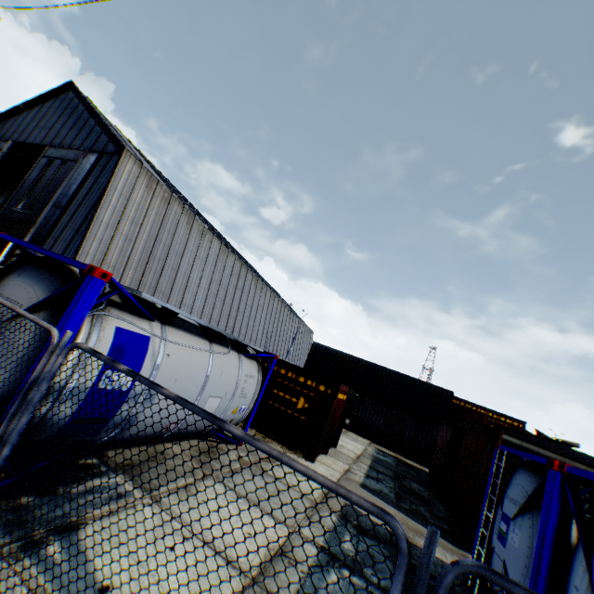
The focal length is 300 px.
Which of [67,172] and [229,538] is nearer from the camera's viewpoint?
[229,538]

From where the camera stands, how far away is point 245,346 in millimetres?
8531

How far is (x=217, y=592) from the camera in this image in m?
3.59

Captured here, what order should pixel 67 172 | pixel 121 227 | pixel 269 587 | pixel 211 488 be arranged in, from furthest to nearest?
pixel 67 172 > pixel 121 227 > pixel 211 488 > pixel 269 587

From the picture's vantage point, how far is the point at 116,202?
18250 mm

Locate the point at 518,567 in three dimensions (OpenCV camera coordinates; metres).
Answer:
(3.55, 4.34, 4.76)

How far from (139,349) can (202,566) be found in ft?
10.6

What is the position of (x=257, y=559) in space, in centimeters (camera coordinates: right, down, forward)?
(-59, 395, 448)

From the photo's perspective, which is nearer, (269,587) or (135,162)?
(269,587)

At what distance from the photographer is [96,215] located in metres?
17.0

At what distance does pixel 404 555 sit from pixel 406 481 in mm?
15513

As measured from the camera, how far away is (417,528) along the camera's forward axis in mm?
8594

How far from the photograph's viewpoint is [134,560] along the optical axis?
11.7ft

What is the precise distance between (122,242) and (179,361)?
16207 mm

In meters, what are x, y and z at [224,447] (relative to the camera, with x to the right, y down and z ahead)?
(-2.11, 4.37, 8.60)

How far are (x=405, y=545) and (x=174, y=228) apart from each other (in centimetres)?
2445

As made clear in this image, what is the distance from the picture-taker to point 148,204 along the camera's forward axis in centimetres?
2055

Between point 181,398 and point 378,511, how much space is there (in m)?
1.72

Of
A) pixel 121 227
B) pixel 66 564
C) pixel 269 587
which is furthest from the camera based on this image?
pixel 121 227

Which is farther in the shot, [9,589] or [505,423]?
[505,423]

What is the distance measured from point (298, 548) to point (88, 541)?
11.0ft

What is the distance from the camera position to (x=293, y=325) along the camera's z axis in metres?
49.8

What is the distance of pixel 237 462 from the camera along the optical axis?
790 cm
